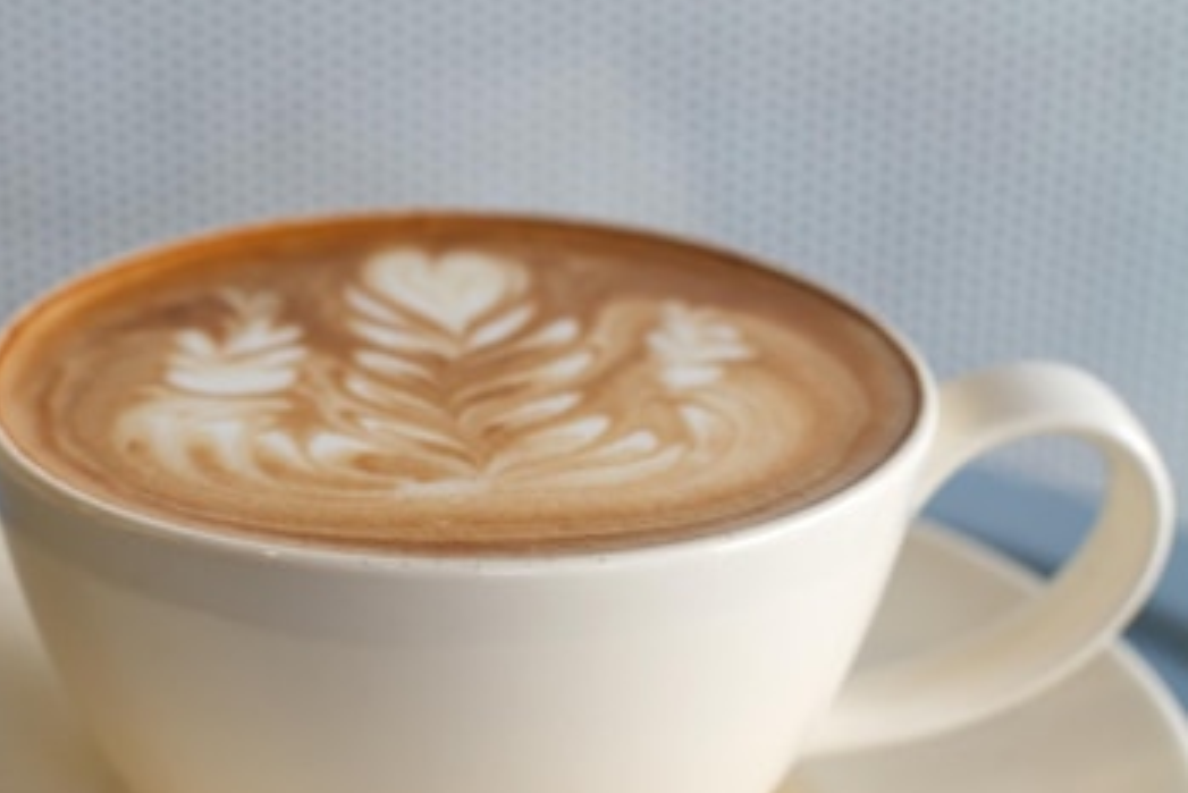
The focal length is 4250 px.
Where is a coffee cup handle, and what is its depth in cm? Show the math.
Pixel: (1053, 607)
Endpoints: (924, 736), (1114, 393)
Apparent size = sqrt((1114 - 924)^2 + (736 - 393)^2) = 392 px
Physical size ≈ 4.3 cm
Depth = focal length * physical size / apparent size = 4250 * 4.3 / 392 = 46.6 cm
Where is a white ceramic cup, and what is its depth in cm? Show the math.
Pixel: (529, 685)
Endpoints: (100, 747), (1152, 583)
Apparent size = sqrt((1152 - 100)^2 + (747 - 583)^2) = 1065 px
Physical size ≈ 10.7 cm
Depth = focal length * physical size / apparent size = 4250 * 10.7 / 1065 = 42.7 cm
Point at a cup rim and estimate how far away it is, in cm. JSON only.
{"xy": [399, 553], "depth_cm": 41.4}
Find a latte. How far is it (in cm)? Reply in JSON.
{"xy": [447, 382], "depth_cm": 46.2}
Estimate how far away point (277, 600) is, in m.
0.412
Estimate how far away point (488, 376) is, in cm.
46.4
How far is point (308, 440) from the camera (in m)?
0.444
